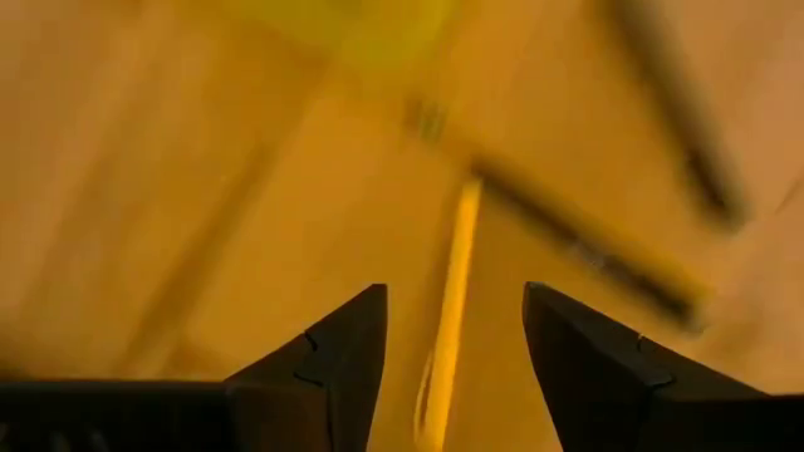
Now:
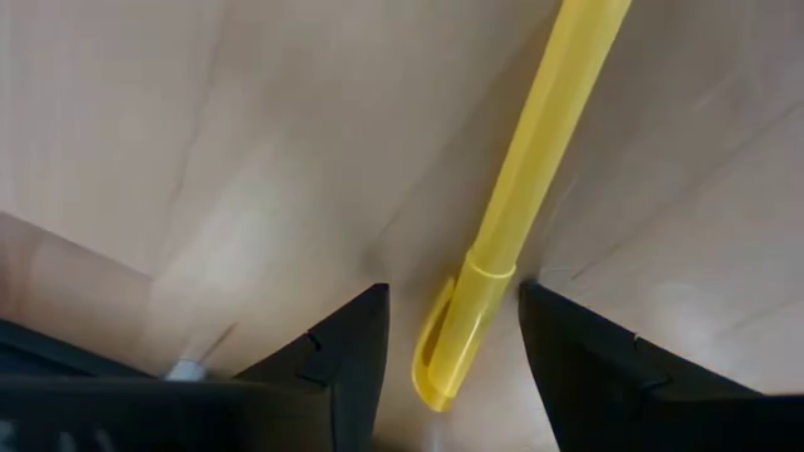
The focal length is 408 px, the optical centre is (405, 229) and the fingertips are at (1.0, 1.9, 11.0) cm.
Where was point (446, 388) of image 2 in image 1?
[439, 440]
